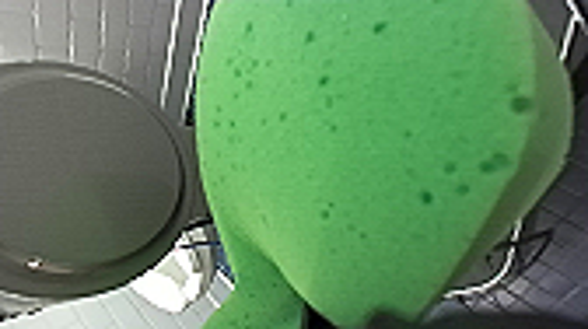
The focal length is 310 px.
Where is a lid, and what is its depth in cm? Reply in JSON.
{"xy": [96, 190], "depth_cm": 16.1}
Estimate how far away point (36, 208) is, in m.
0.145
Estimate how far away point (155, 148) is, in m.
0.187
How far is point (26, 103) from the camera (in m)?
0.151
